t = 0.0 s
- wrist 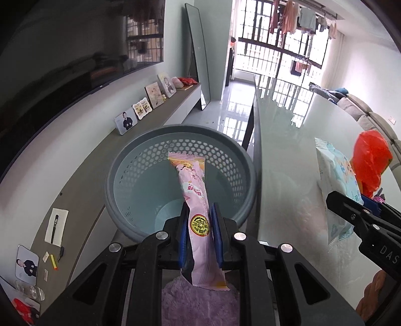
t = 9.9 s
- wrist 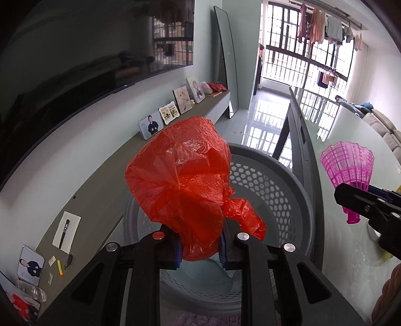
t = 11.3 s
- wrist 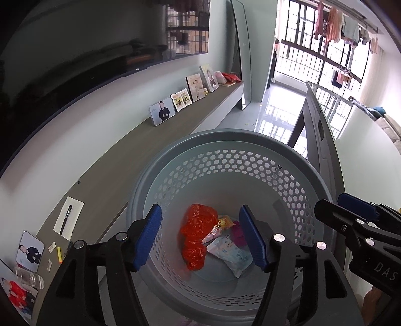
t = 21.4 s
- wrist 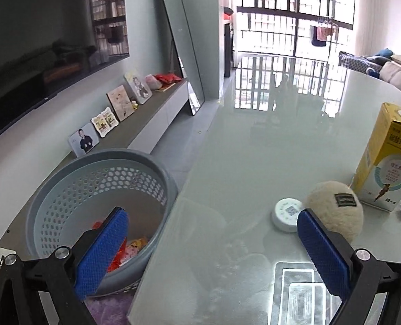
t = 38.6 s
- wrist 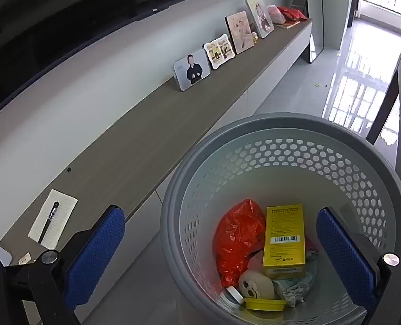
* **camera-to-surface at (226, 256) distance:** 0.370 meters
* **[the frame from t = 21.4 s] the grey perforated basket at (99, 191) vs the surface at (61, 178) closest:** the surface at (61, 178)
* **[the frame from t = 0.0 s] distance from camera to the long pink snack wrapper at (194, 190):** 0.112 meters
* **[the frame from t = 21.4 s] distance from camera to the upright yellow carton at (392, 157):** 0.157 meters
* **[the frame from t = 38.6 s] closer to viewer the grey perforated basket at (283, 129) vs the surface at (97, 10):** the grey perforated basket at (283, 129)
